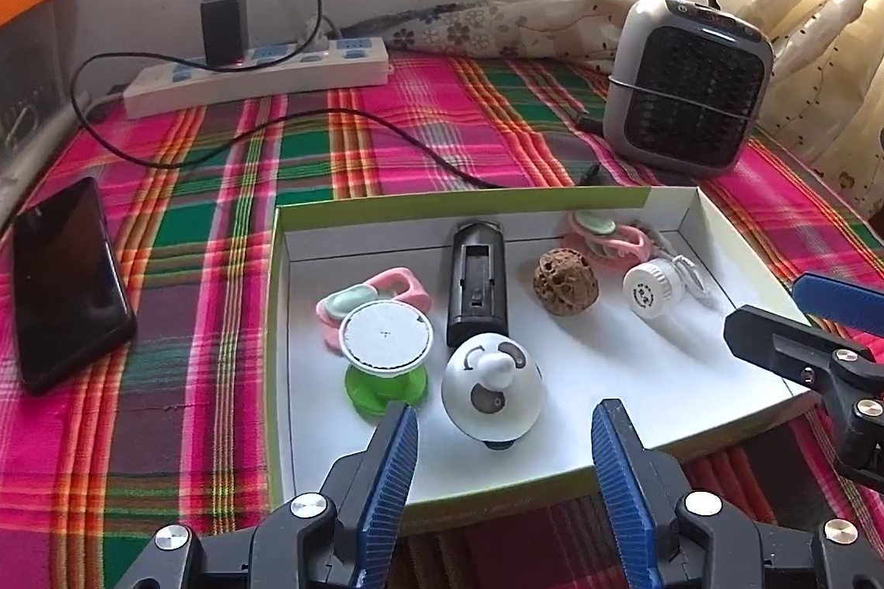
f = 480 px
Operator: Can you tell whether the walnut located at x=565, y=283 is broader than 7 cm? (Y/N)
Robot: N
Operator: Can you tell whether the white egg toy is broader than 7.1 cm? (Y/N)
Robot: N
